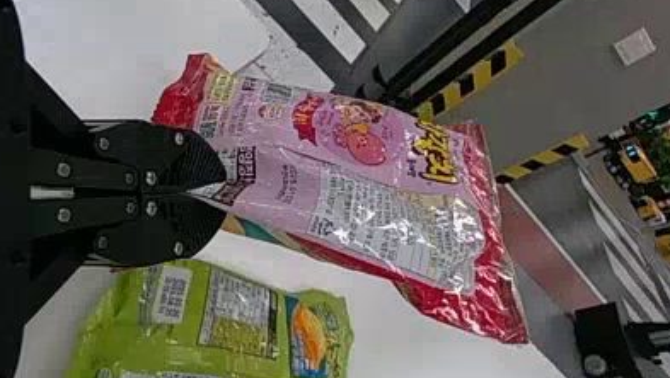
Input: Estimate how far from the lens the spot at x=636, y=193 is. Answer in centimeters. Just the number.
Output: 771
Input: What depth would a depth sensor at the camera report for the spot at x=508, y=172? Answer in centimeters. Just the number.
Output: 221
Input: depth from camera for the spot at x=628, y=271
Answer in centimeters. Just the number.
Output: 522
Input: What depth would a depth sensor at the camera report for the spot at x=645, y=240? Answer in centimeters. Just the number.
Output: 736
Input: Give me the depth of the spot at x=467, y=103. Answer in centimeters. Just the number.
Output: 207
